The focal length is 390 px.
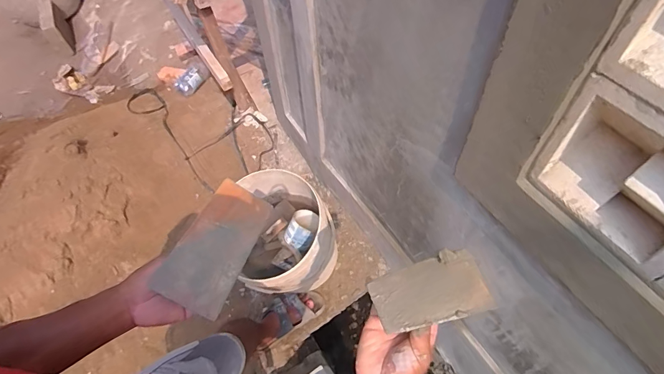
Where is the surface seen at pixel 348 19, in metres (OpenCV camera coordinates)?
(0.034, -0.342, 0.786)

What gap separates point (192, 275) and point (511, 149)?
0.463 meters

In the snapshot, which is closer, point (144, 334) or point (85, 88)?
point (144, 334)

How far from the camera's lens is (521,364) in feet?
2.781

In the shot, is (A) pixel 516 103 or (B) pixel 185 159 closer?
(A) pixel 516 103

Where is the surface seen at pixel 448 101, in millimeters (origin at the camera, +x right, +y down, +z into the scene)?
(197, -144, 654)

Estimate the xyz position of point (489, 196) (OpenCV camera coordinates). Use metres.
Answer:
(0.266, 0.015, 0.653)

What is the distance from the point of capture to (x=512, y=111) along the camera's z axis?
0.521 meters

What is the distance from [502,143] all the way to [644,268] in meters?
0.229

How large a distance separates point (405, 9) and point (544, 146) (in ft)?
1.001

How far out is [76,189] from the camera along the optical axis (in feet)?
3.909

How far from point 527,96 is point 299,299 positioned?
936 mm

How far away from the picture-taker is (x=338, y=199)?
1.360 metres

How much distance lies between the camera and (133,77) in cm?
187.6

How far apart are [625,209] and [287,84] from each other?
1.004m

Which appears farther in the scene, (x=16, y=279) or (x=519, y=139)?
(x=16, y=279)

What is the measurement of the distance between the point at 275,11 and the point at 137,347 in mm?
1093

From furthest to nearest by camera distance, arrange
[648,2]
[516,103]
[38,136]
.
[38,136], [516,103], [648,2]

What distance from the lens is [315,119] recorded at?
1.231 m

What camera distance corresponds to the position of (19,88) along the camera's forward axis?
73.27 inches

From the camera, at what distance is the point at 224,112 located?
1619 millimetres

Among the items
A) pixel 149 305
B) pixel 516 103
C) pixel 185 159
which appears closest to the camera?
pixel 149 305

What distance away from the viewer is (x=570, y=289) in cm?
59.3
